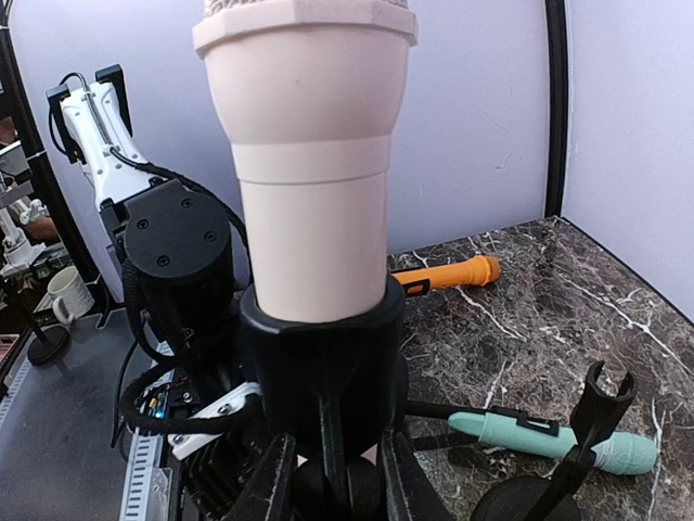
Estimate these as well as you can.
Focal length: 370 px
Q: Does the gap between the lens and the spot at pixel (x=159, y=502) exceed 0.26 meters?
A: yes
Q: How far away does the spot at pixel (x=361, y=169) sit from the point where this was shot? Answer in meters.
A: roughly 0.072 meters
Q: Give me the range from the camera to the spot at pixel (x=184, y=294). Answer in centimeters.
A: roughly 17.2 centimeters
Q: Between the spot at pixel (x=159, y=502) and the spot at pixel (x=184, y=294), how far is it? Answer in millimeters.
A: roughly 334 millimeters
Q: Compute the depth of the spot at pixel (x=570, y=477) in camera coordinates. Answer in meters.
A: roughly 0.174 meters
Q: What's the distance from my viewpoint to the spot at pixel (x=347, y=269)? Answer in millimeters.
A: roughly 79 millimeters
